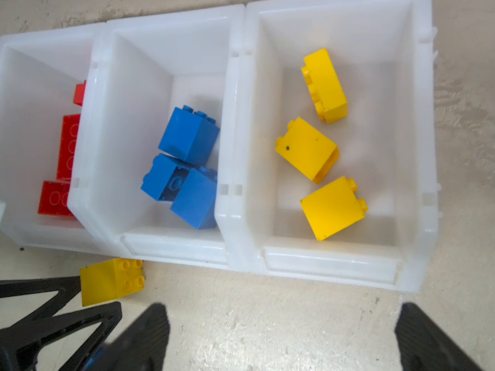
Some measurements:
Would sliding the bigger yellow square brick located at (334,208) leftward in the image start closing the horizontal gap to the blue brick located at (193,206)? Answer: yes
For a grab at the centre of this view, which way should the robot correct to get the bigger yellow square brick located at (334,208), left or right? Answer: right
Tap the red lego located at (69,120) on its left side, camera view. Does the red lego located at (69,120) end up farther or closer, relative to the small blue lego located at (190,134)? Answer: closer
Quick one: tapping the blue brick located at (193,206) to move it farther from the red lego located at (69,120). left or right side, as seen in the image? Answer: left
